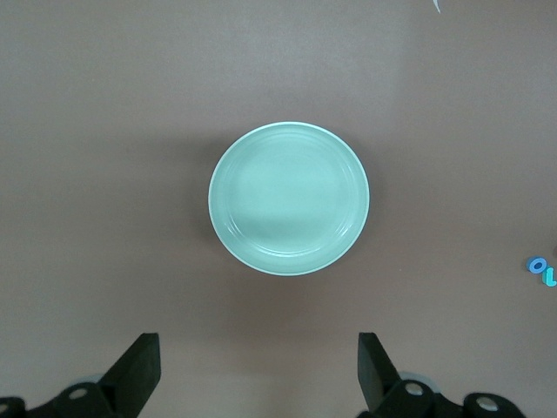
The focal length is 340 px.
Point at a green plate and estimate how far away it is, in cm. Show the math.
Position in the image: (289, 189)
Edges: (209, 198), (369, 198)
Size in the image = 369 − 209 = 160 px
True size ≈ 19.7 cm
Distance from the camera = focal length × true size / size in the image = 340 × 19.7 / 160 = 41.9 cm
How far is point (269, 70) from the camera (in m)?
0.39
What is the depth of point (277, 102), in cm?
40.1
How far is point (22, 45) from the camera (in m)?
0.37
